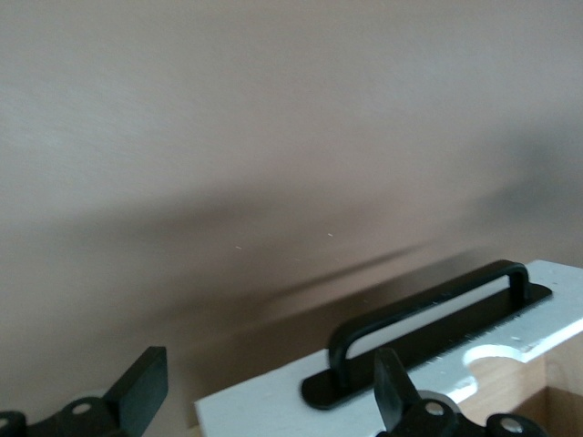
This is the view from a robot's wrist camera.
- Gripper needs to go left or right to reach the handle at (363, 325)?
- Right!
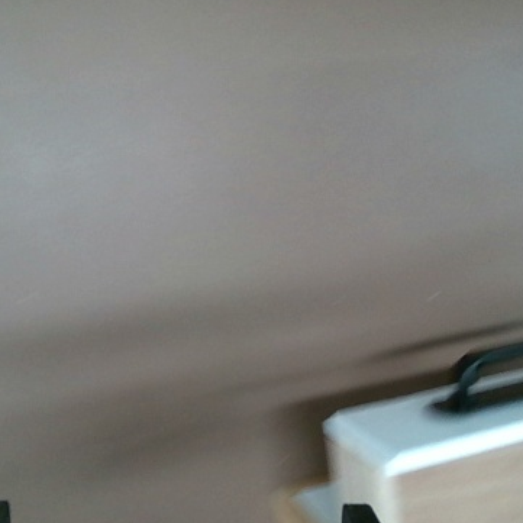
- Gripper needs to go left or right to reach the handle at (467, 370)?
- Right!
